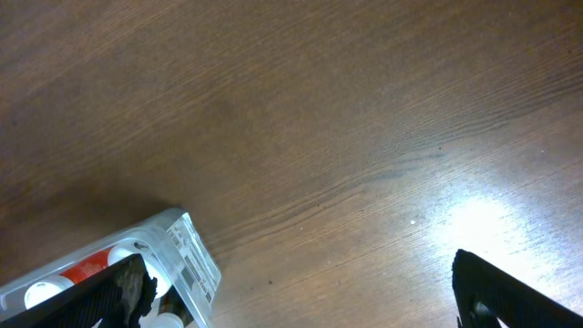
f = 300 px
<question>Depth to point (565,274), please. (in centimetres) Tell me briefly.</question>
<answer>About 36.0 cm from the camera.</answer>
<question>Measure point (567,196) to point (512,305), straight line. (in centimetres) Tell me briefly.</question>
<answer>Straight line: 38.7 cm.</answer>
<question>distance from camera to point (512,305) in centimetres? Tell me briefly.</question>
<answer>It's about 6.7 cm away.</answer>
<question>Which object lies further away from the lens, point (479,80) or point (29,241)? Tell me briefly.</question>
<answer>Point (29,241) is further.</answer>
<question>depth from camera for point (93,168)
(in centimetres) Tell me briefly.</question>
<answer>34.7 cm.</answer>
<question>What's the depth of point (567,196) in this frame in centimetres? Tell me briefly.</question>
<answer>The camera is 34.0 cm from point (567,196).</answer>
